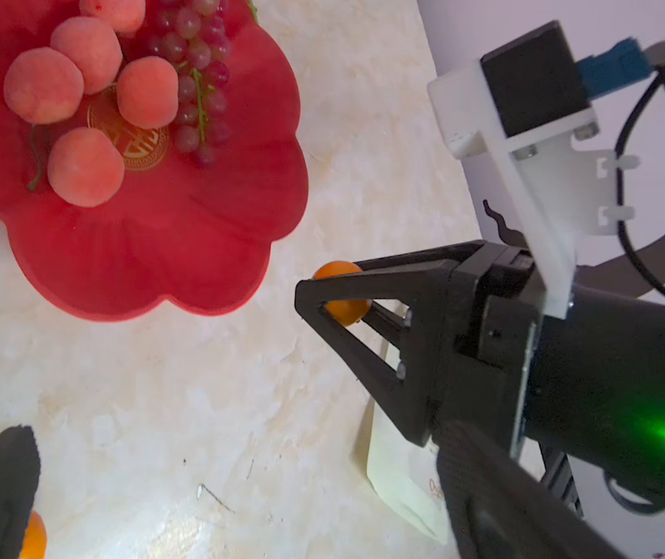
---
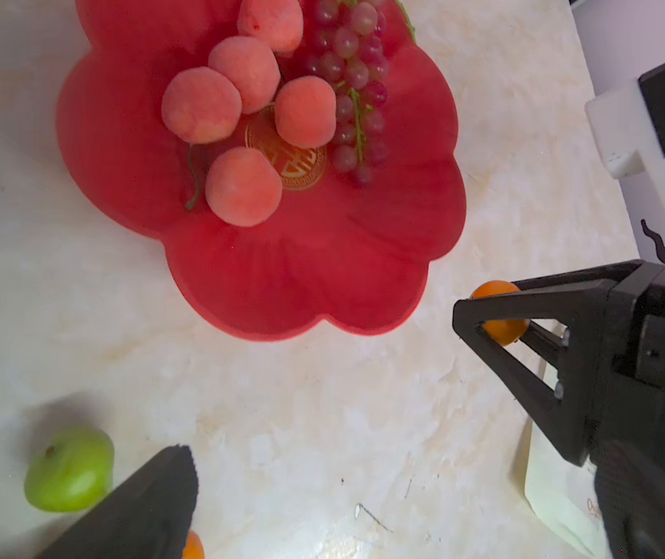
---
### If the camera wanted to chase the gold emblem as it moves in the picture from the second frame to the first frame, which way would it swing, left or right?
left

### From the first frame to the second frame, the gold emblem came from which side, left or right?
left

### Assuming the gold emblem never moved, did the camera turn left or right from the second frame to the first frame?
right

